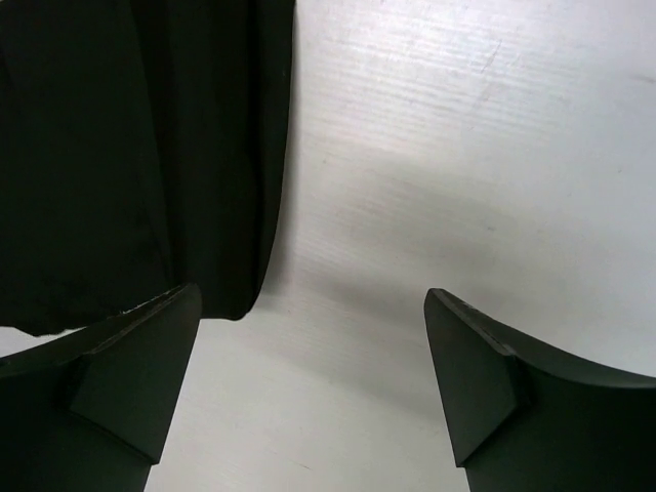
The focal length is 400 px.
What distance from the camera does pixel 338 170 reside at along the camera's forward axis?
237 millimetres

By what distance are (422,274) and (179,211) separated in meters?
0.15

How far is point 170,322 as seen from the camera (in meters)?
0.12

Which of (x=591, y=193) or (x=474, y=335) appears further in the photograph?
(x=591, y=193)

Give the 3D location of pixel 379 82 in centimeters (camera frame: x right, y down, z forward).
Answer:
(2.8, -9.3, 21.8)

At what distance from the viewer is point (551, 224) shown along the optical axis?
0.21 metres

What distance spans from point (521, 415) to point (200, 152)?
201mm

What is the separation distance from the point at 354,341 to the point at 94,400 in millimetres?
195

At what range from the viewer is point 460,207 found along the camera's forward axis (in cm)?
22.3

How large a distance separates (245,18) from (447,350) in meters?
0.20

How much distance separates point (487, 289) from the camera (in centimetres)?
23.0

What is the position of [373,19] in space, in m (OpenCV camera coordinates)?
(0.024, -0.123, 0.212)

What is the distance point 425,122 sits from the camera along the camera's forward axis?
21.7 cm

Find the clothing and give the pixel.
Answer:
[134, 154]

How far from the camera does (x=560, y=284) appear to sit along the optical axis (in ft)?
0.71

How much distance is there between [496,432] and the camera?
8.7 centimetres

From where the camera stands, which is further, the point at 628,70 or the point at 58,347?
the point at 628,70
